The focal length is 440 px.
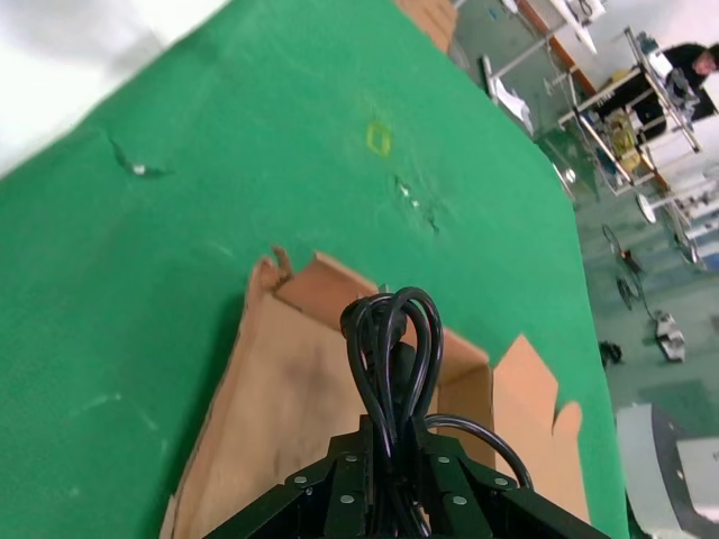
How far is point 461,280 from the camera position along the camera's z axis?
0.466 m

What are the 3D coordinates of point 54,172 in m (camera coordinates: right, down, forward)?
(-0.165, -0.054, 0.234)

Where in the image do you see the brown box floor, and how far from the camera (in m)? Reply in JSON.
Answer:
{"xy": [282, 417], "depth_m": 0.274}

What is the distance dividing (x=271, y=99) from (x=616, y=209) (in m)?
4.456

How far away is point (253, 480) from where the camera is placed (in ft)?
0.812

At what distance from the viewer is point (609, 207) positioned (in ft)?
12.982

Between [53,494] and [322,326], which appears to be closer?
[53,494]

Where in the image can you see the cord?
(392,349)

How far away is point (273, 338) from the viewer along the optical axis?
29.1 centimetres

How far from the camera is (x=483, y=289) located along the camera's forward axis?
0.489 metres

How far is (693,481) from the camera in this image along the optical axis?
6.116 feet

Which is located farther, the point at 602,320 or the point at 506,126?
the point at 602,320

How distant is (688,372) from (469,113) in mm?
3919

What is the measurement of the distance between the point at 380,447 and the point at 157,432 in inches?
5.79

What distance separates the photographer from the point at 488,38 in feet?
11.799

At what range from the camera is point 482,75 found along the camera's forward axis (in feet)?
10.534

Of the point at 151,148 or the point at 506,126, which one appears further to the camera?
the point at 506,126

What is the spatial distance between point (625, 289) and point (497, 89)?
1815 millimetres

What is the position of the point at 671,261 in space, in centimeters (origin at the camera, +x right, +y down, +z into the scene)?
(326.5, -11.7, 459.8)
